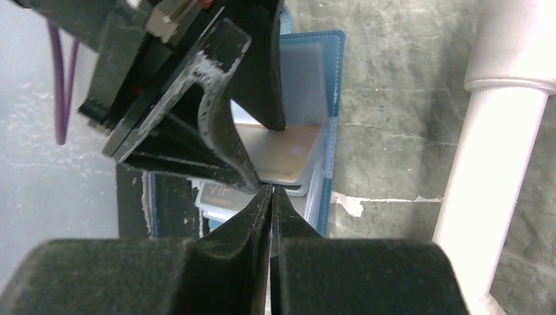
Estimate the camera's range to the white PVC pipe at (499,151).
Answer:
0.110 m
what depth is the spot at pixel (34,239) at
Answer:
0.396 m
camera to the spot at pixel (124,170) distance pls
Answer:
0.298 m
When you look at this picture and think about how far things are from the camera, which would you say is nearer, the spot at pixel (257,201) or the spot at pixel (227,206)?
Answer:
The spot at pixel (257,201)
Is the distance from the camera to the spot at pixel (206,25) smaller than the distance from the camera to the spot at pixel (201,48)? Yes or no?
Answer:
No
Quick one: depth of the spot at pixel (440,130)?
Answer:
0.169 m
